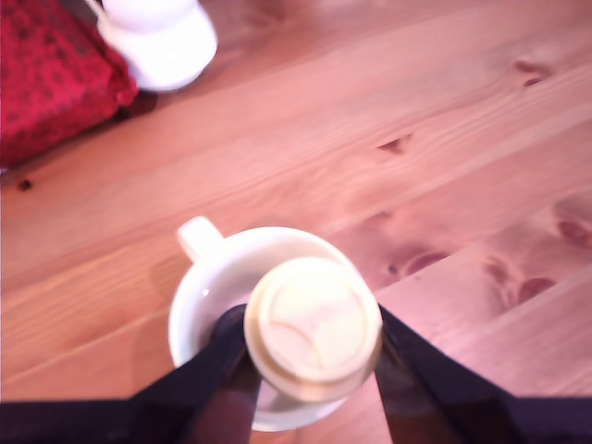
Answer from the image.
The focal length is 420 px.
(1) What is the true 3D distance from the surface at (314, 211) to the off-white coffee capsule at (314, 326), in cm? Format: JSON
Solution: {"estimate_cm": 18.2}
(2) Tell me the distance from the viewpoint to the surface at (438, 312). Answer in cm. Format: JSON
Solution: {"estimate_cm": 26.0}
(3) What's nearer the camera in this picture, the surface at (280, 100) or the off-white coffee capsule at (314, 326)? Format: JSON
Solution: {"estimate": "off-white coffee capsule at (314, 326)"}
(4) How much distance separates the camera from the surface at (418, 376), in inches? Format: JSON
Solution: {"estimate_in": 3.3}
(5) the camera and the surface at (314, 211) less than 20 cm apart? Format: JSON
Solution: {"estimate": false}
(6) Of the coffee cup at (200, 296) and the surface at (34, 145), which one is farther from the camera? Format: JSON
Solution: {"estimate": "surface at (34, 145)"}
